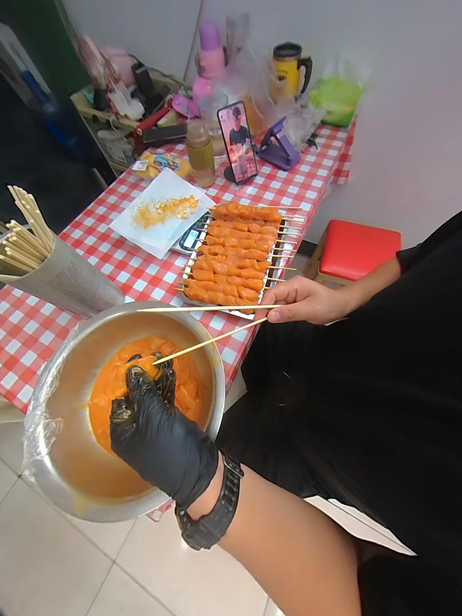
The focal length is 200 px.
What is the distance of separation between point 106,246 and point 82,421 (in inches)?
16.38

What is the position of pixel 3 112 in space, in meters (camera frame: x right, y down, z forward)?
(-1.255, -1.079, 1.083)

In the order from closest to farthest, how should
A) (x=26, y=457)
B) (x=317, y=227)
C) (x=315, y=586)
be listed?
(x=315, y=586) → (x=26, y=457) → (x=317, y=227)

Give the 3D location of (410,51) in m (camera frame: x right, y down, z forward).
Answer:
(0.448, -0.640, 0.488)

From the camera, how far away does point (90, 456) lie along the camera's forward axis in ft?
0.962

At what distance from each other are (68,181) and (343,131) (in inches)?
61.73

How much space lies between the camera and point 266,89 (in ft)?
1.697

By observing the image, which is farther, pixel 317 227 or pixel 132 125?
pixel 317 227

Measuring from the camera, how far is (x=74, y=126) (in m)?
1.061

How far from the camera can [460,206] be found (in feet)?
2.206

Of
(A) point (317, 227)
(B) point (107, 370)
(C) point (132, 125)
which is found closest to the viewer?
(B) point (107, 370)

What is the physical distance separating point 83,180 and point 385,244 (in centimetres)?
172.0

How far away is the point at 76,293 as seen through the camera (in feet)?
1.110

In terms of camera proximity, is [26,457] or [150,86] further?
[150,86]

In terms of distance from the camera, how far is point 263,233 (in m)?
0.482

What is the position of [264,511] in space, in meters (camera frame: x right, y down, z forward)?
(0.035, 0.211, 0.203)

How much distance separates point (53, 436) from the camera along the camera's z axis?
0.270 meters

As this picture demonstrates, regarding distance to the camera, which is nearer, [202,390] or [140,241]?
[202,390]

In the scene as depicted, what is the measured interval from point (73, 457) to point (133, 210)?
0.522 m

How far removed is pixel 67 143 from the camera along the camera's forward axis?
3.669ft

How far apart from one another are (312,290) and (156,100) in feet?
3.445

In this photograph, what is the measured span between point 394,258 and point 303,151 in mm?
401

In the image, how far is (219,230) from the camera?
19.14 inches
